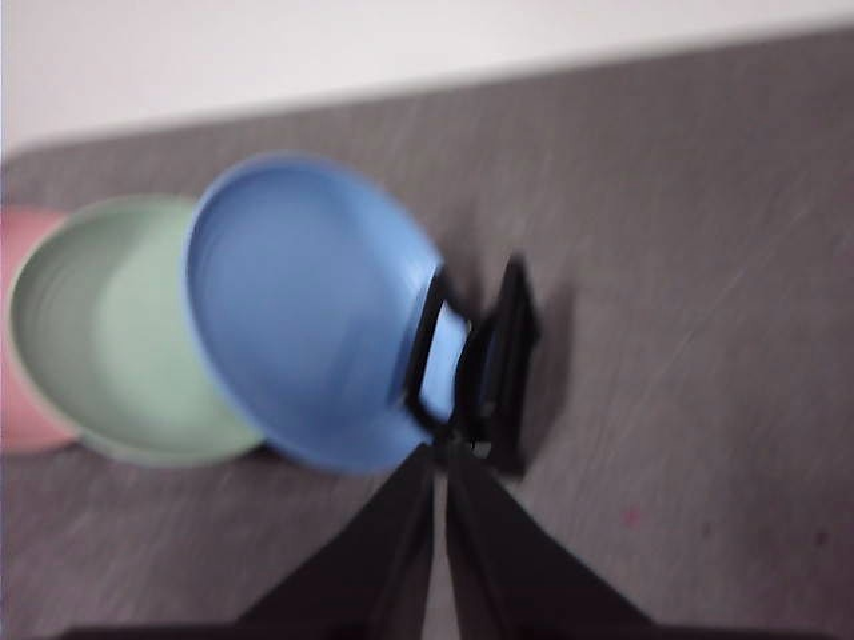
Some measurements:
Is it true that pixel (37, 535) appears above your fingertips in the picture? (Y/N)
N.
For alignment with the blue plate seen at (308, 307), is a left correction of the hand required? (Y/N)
Y.
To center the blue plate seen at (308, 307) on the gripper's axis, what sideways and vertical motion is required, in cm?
Left by 8.0 cm, down by 5.6 cm.
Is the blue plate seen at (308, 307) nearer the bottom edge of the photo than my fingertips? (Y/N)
N.
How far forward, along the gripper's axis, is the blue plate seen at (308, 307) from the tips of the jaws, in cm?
24.5 cm.
